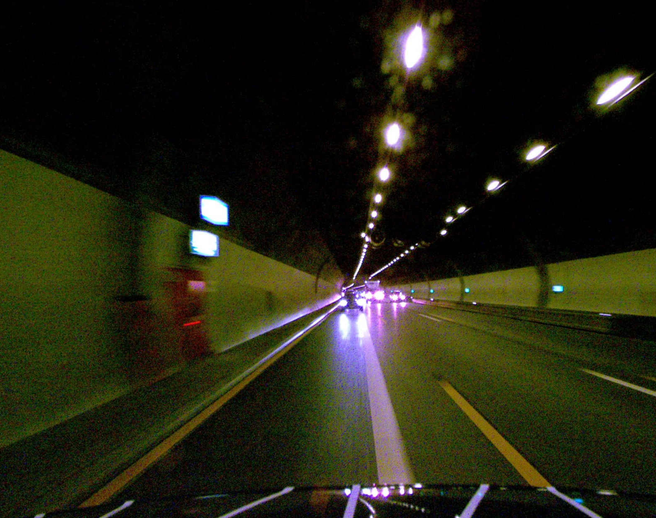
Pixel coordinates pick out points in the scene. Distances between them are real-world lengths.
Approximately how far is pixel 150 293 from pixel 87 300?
1.63 meters

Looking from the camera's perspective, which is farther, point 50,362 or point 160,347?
point 160,347

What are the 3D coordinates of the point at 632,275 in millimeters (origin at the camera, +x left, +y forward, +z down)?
(-14302, 16673, 767)

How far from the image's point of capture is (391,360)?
31.3 ft

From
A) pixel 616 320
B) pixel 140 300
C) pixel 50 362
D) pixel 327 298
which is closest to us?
pixel 50 362

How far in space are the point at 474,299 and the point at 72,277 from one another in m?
39.8

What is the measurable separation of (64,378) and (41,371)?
1.16 ft

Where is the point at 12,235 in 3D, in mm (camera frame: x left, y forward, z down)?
(3425, 4488, -236)

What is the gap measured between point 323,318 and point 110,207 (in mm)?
18085

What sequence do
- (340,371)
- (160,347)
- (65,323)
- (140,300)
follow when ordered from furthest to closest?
(340,371)
(160,347)
(140,300)
(65,323)

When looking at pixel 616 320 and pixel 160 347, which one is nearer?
pixel 160 347

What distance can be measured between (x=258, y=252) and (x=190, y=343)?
5.97m

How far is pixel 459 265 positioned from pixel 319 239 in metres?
23.3

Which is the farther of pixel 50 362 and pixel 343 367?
pixel 343 367

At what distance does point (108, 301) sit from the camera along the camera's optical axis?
19.7 ft

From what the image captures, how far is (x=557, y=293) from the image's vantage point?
909 inches

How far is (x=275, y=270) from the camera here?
56.8 feet

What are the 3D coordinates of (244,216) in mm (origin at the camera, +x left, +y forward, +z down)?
(2348, 11353, -1173)

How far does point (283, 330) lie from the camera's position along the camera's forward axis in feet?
52.3

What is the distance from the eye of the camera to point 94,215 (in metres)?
5.69

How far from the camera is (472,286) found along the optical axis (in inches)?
1615

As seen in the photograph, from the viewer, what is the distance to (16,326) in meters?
4.46

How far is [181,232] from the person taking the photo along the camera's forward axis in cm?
822
